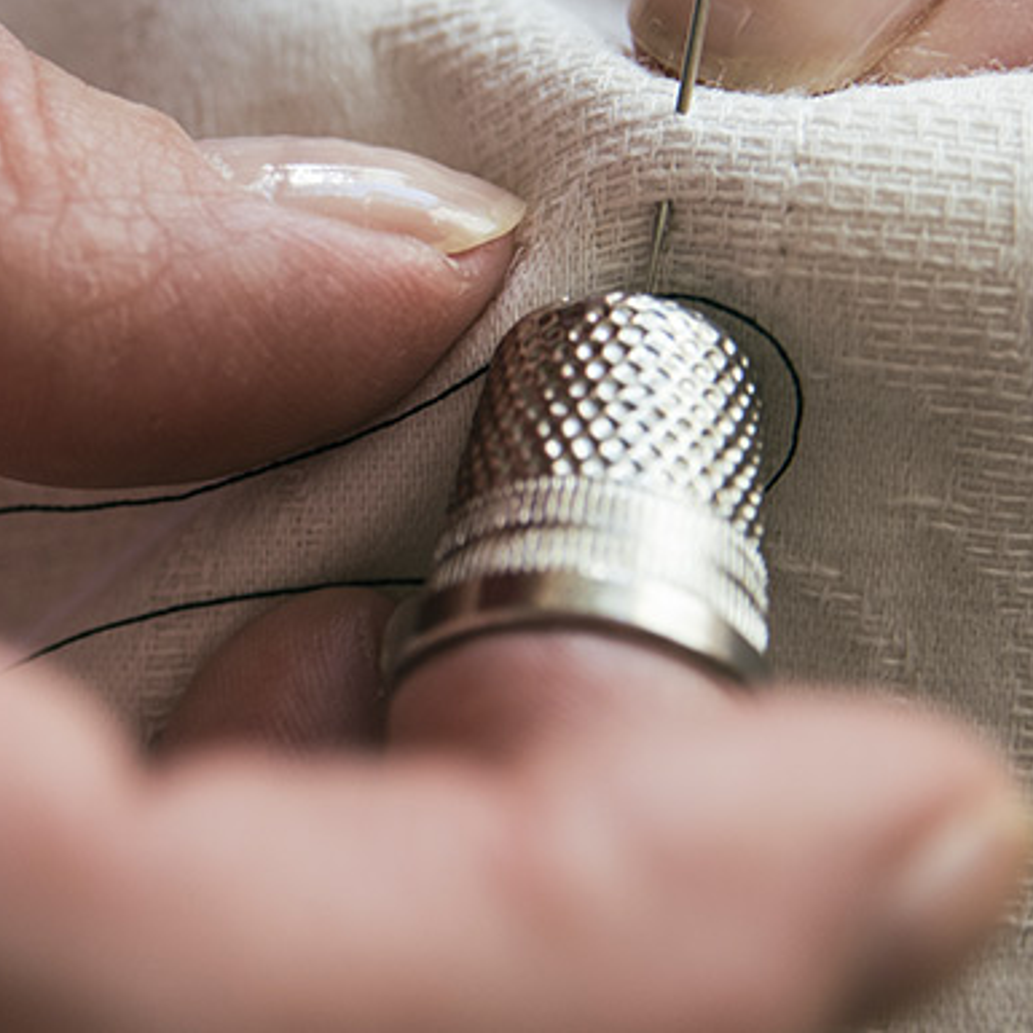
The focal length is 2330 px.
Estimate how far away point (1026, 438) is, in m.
0.115
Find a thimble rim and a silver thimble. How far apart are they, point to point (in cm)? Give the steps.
Thimble rim: at (567, 613), depth ≈ 10.3 cm
Silver thimble: at (605, 492), depth ≈ 10.7 cm
Offset across the image ≈ 0.6 cm
Depth offset = 10.7 − 10.3 = 0.4 cm
Total distance = √(offset across the image² + depth offset²) = √(0.6² + 0.4²) = 0.7 cm
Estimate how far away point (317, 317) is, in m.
0.121
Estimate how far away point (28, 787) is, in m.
0.090
